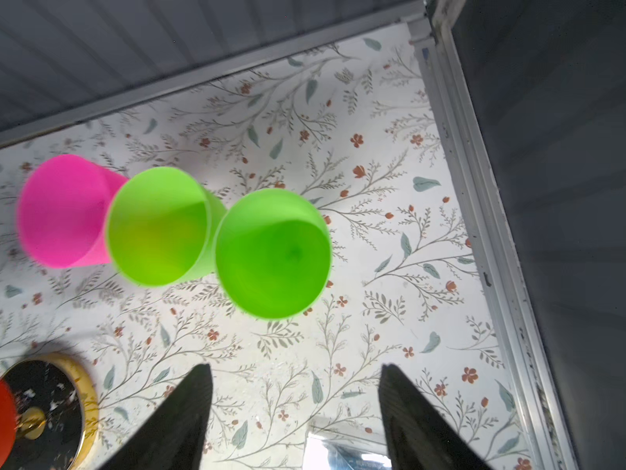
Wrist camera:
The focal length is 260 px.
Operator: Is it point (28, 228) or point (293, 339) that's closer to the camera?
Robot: Point (28, 228)
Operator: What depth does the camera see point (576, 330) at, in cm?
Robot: About 30.0 centimetres
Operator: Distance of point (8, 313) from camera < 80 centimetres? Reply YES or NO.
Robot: YES
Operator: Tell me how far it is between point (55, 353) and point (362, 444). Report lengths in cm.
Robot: About 42.9 centimetres
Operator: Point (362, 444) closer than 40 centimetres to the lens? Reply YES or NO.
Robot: YES
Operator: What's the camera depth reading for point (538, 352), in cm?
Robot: About 35.3 centimetres
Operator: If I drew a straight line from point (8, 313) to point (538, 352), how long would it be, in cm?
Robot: About 73.9 centimetres
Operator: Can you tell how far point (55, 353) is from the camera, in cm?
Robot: About 35.1 centimetres
